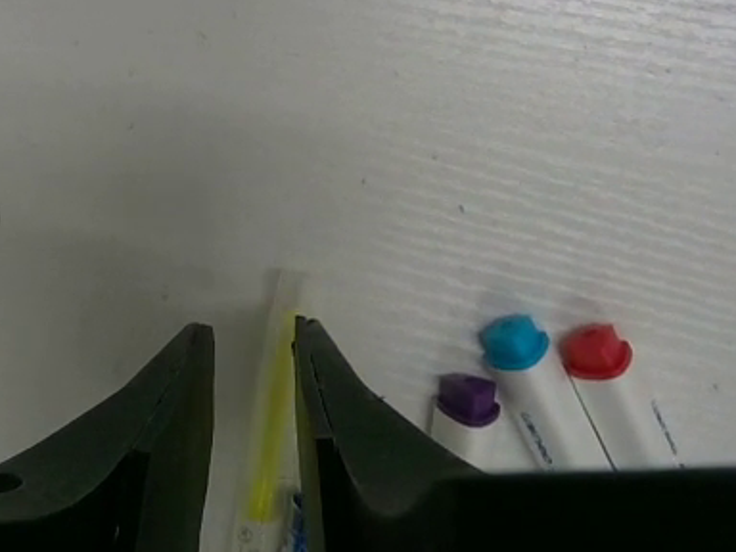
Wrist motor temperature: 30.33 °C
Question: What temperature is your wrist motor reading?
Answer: My wrist motor is reading 30.33 °C.

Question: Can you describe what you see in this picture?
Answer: My dark gripper fingers are over a pale surface, with a slim clear and yellow pen-like object by the fingers and white markers with purple, blue and red ends to the right.

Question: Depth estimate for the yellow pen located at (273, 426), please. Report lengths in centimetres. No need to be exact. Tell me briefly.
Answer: Maybe 16 cm.

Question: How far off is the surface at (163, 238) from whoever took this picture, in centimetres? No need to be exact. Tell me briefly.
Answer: It's 15 cm away.

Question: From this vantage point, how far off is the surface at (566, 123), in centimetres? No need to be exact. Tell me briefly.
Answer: Estimated at 15 cm.

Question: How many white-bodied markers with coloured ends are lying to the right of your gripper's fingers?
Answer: There are three of them.

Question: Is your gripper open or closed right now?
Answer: It is open.

